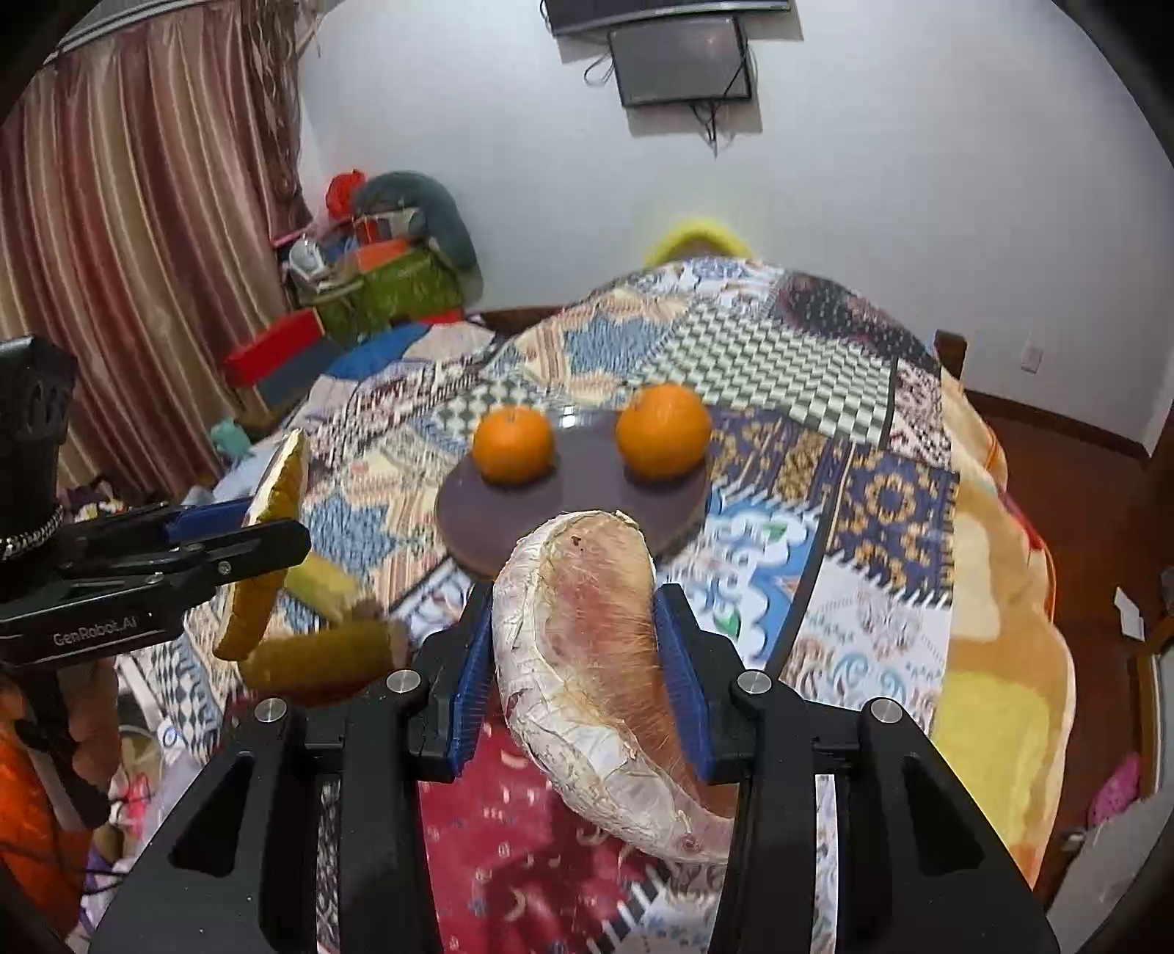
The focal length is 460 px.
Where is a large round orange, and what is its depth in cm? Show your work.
Location: (662, 428)
Edges: (621, 454), (705, 409)
Size in pixels = √((705 − 621)² + (454 − 409)²) = 95 px
True size ≈ 6.5 cm
Distance from the camera = focal length × true size ÷ size in pixels = 460 × 6.5 ÷ 95 = 31.5 cm
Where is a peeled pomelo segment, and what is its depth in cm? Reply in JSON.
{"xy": [250, 601], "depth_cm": 14.4}
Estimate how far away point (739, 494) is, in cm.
29.4
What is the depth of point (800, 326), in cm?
49.3
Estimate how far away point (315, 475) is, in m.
0.445
